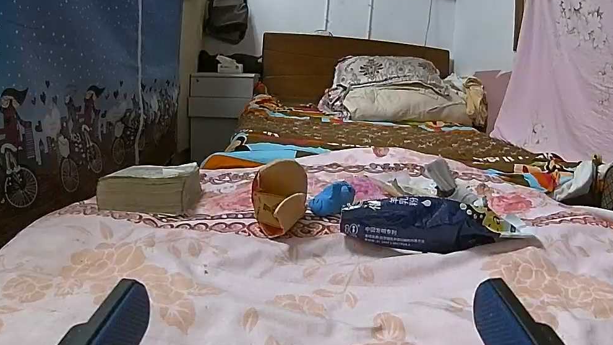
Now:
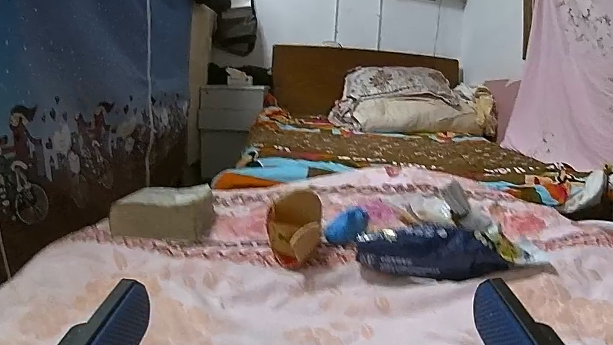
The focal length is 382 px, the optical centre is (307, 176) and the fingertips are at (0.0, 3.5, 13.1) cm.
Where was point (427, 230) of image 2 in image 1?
[411, 201]
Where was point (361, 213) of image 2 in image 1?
[347, 187]
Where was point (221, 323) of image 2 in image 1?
[204, 288]
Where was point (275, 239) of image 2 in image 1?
[260, 210]
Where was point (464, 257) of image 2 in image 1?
[449, 229]
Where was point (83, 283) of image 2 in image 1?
[69, 253]
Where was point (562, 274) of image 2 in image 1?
[549, 248]
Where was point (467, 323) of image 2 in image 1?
[452, 292]
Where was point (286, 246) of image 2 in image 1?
[270, 216]
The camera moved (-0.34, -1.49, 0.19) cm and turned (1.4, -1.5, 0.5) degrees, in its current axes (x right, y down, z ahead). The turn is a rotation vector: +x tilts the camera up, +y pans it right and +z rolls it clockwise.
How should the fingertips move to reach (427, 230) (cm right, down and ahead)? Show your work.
Same point in image 1: (411, 201)
Lens distortion: too large to triangulate
Depth by eye ≈ 26.4 cm
Right of the camera ≈ 8.7 cm
Down from the camera ≈ 3.8 cm
Offset = (right, down, depth) - fingertips = (8.7, 3.8, 26.4) - (0.0, 3.5, 13.1) = (8.7, 0.3, 13.3) cm
If I closed now, would that point be between the fingertips? no
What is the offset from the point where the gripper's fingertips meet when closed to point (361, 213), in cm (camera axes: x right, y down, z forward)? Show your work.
Same point in image 1: (347, 187)
Lens distortion: small
With the camera's turn undone = (347, 187) rotated by (-1.4, 1.5, -0.5) degrees = (357, 196)
Parallax in y = 196 - 213 = -17 px
Pixels from centre = 196 - 176 = 20 px
Depth = (focal length · move down - pixels from centre · move ahead) / parallax = (382 · (-1.49) - 20 · 0.19) / (-17) = (-569.18 - 3.8) / (-17) = -572.98 / (-17) = 33.7 cm
Right of the camera = (x - centre x) · depth / focal length = (361 - 307) · 33.7 / 382 = 4.8 cm
Down from the camera = (y - centre y) · depth / focal length = (213 - 176) · 33.7 / 382 = 3.3 cm
Offset = (right, down, depth) - fingertips = (4.8, 3.3, 33.7) - (0.0, 3.5, 13.1) = (4.8, -0.2, 20.6) cm
If I closed now, would that point be between the fingertips? no
